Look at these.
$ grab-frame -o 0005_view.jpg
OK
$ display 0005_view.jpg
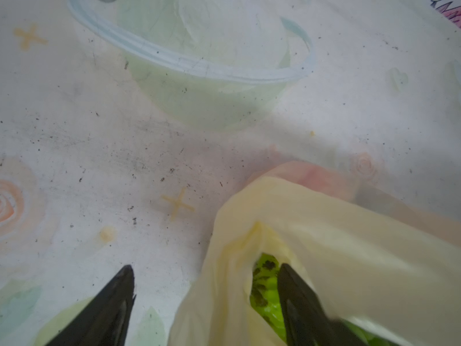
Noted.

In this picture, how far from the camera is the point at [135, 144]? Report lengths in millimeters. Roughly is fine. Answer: I'd estimate 169 millimeters.
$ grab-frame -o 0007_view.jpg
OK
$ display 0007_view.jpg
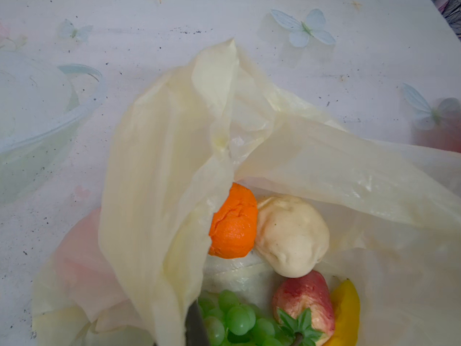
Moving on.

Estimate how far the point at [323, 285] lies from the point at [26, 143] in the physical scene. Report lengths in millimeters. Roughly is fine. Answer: ~333 millimeters
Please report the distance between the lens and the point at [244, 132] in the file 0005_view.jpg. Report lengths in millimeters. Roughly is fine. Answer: Depth: 213 millimeters.
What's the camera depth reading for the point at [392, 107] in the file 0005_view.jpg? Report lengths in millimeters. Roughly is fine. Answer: Roughly 310 millimeters.
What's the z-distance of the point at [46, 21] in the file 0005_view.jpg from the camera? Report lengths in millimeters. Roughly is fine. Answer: It's about 149 millimeters away.
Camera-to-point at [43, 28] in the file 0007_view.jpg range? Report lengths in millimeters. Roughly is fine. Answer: Roughly 287 millimeters.
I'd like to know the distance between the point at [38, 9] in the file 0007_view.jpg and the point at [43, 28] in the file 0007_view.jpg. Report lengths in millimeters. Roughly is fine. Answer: Close to 37 millimeters.
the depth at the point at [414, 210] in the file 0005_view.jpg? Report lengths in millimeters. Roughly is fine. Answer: It's about 302 millimeters away.
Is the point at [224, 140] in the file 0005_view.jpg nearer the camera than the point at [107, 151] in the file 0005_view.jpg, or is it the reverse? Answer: Should be the point at [107, 151] in the file 0005_view.jpg.
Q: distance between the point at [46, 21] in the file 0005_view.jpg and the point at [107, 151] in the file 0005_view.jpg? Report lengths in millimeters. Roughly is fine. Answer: Around 121 millimeters, point to point.
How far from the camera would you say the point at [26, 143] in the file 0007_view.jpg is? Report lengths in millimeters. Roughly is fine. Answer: Maybe 231 millimeters.
